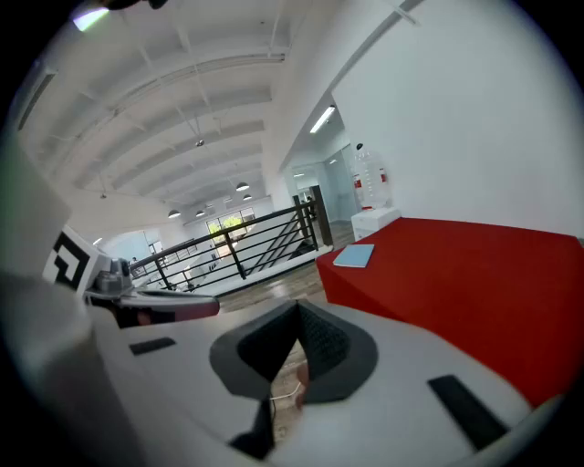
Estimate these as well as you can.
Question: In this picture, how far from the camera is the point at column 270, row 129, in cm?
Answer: approximately 319.5 cm

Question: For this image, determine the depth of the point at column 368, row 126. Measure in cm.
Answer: approximately 89.6 cm

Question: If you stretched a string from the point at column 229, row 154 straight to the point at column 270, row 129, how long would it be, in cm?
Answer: approximately 212.8 cm

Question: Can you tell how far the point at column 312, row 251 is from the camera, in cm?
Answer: approximately 267.0 cm

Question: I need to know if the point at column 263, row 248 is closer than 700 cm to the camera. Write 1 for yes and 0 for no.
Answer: 1

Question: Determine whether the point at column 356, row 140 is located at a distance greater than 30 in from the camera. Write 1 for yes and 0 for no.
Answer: 1

